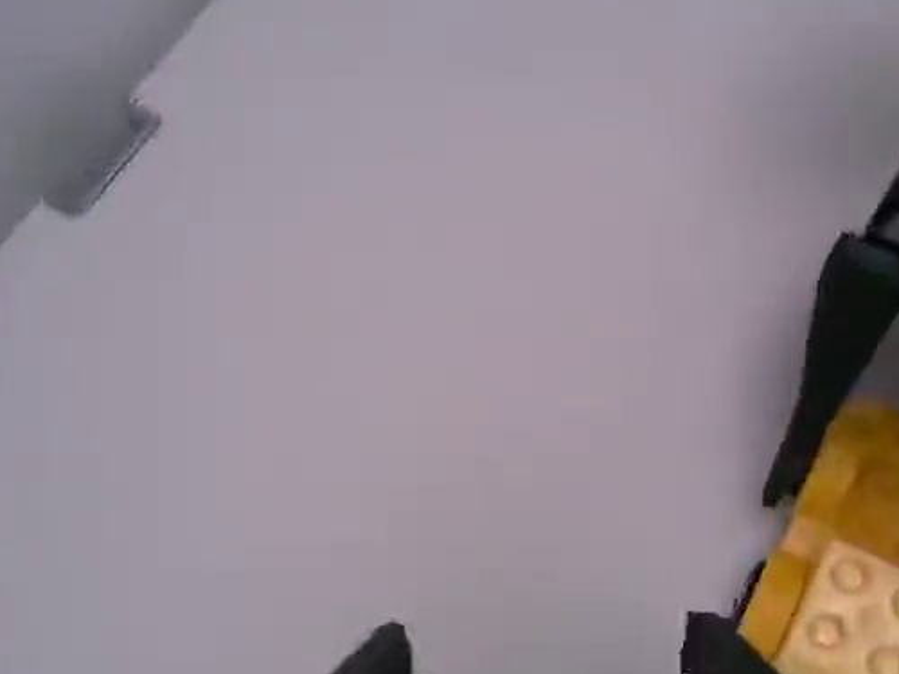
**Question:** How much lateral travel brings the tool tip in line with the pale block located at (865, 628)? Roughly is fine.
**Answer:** right 0.08 meters

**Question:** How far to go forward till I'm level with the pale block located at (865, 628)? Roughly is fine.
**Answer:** 0.07 meters

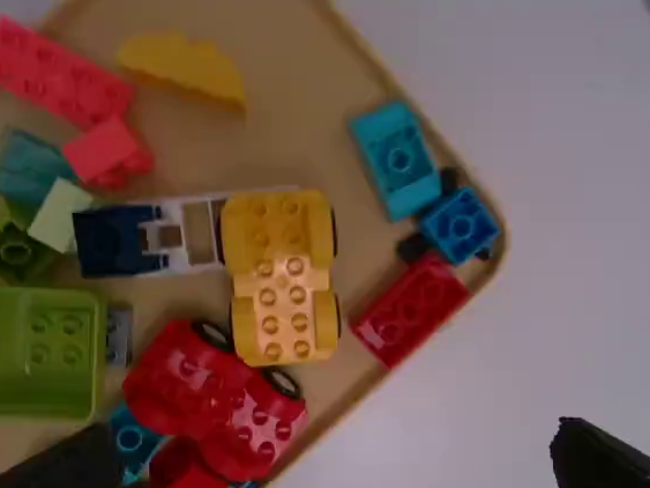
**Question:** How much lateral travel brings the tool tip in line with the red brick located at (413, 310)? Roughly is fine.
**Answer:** right 0.04 meters

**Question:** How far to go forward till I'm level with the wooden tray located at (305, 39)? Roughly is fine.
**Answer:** 0.22 meters

